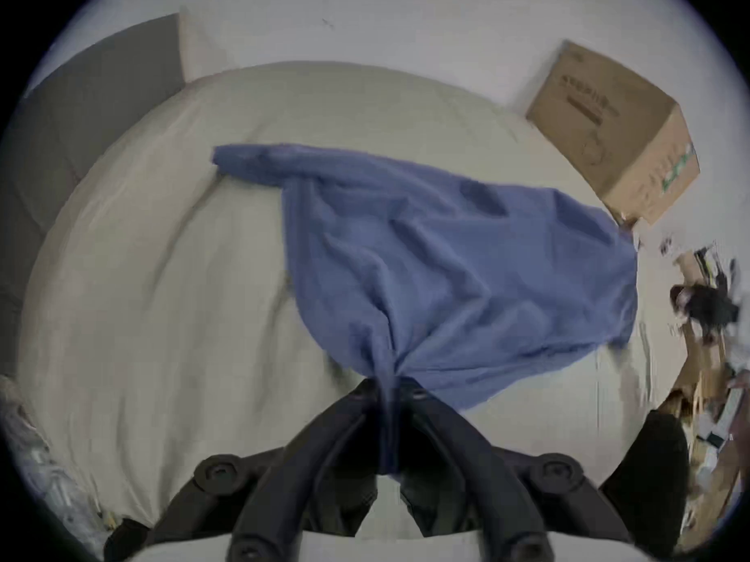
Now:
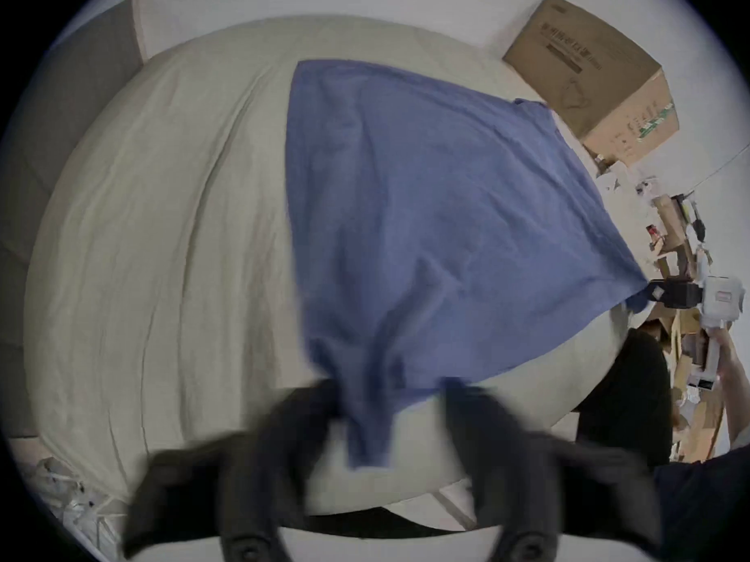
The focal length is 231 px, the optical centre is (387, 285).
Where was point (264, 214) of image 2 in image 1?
[226, 260]
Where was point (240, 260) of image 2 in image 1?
[192, 302]
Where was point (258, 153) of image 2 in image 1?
[241, 195]
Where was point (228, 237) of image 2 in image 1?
[188, 276]
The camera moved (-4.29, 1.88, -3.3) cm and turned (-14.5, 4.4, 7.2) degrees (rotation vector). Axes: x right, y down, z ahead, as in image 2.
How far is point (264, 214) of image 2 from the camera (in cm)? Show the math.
Same point in image 1: (226, 260)
Lens distortion: too large to triangulate
Depth ≈ 17.2 cm
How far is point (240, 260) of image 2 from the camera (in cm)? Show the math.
Same point in image 1: (192, 302)
Lens distortion: too large to triangulate
Depth ≈ 15.8 cm
